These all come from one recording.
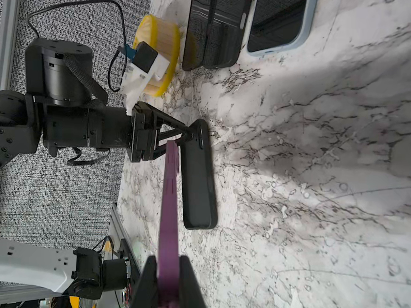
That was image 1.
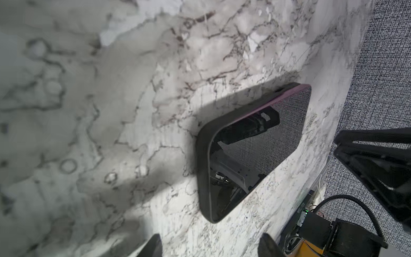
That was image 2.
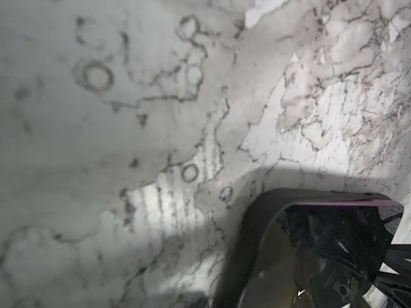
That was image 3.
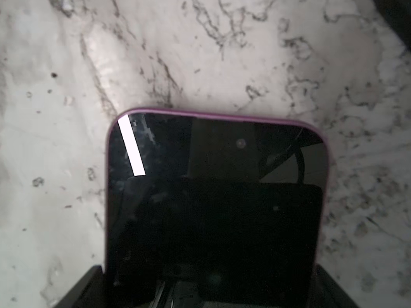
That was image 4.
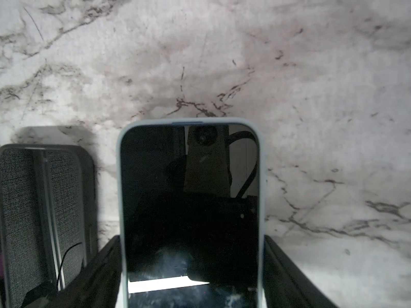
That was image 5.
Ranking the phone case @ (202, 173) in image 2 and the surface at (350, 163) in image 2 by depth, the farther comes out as the surface at (350, 163) in image 2.
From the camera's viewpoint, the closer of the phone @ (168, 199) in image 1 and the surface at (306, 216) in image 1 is the phone @ (168, 199) in image 1.
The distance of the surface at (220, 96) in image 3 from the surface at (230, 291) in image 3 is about 0.07 meters.
